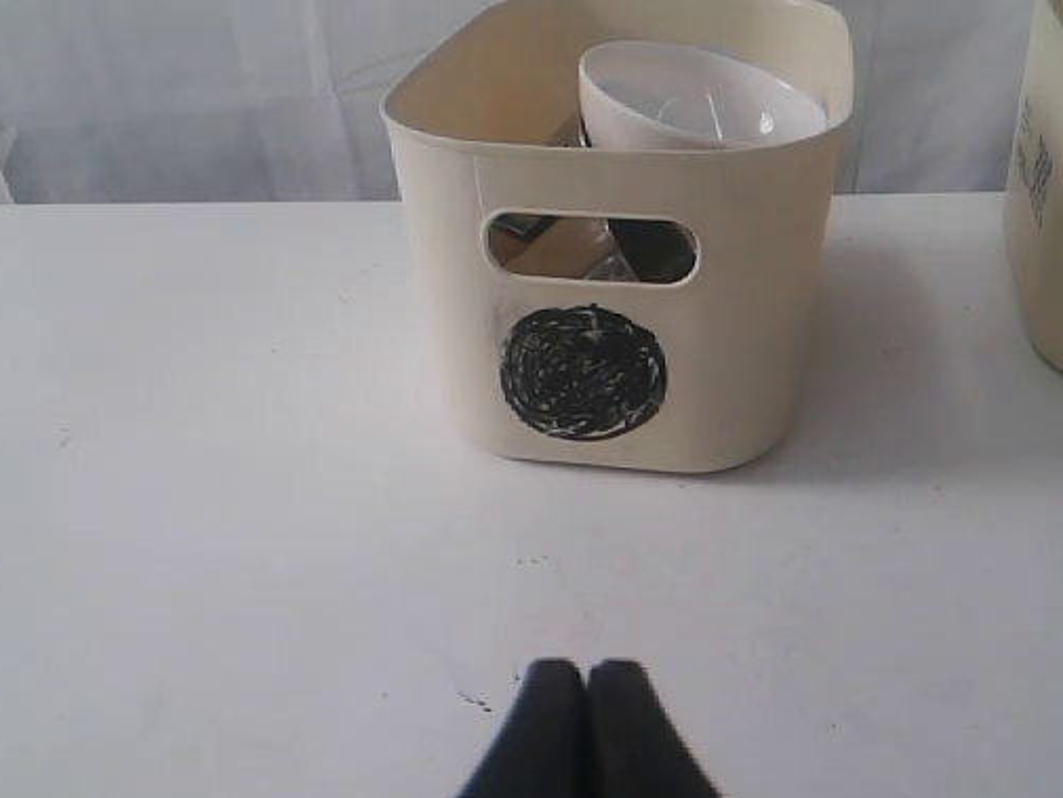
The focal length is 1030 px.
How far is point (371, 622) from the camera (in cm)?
36.9
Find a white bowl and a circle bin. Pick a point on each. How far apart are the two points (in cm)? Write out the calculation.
White bowl: pixel (651, 95), depth ≈ 47.9 cm
Circle bin: pixel (680, 369), depth ≈ 39.8 cm
Difference in the image plane ≈ 13.3 cm
Depth difference = 47.9 - 39.8 = 8.1 cm
Straight-line distance = √(difference in the image plane² + depth difference²) = √(13.3² + 8.1²) = 15.6 cm
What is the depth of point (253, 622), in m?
0.37
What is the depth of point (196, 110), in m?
0.73
